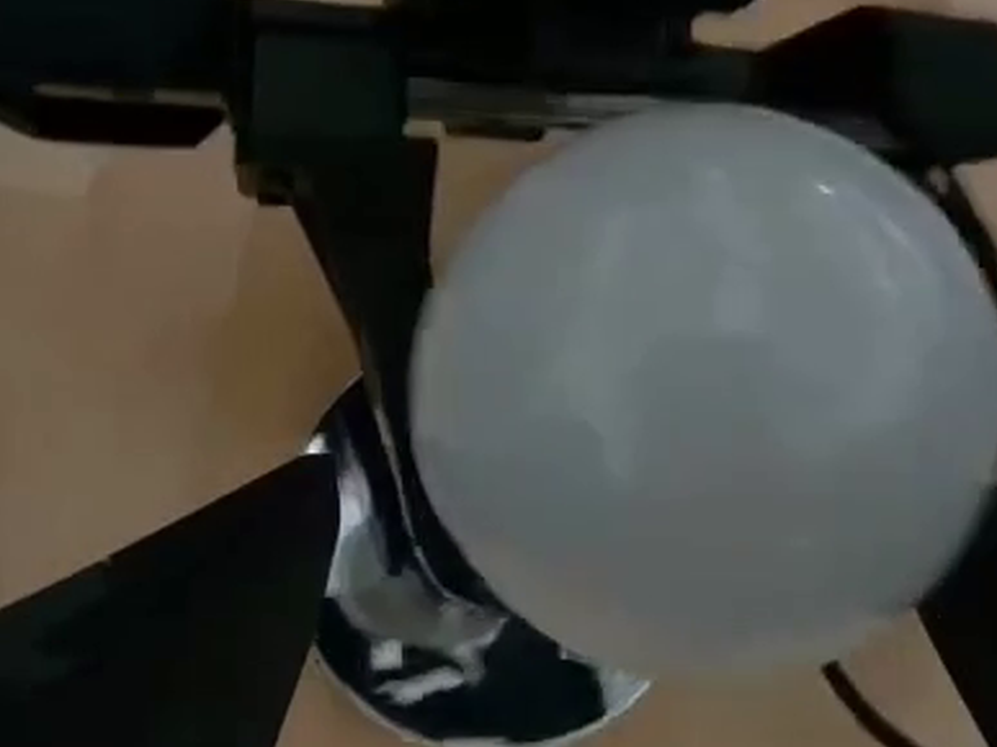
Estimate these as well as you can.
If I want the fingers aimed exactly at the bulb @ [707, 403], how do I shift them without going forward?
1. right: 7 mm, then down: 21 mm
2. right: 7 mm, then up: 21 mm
2. right: 7 mm, then up: 21 mm
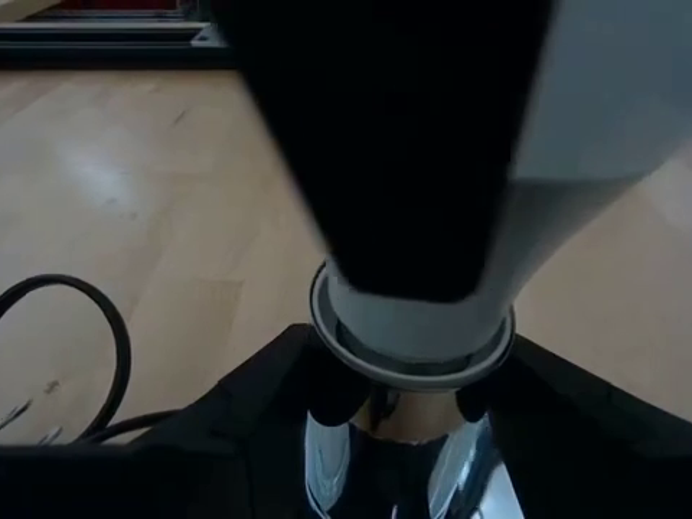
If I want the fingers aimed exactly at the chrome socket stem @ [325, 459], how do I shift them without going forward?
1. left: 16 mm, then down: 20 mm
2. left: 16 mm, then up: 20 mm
1. left: 16 mm, then down: 20 mm
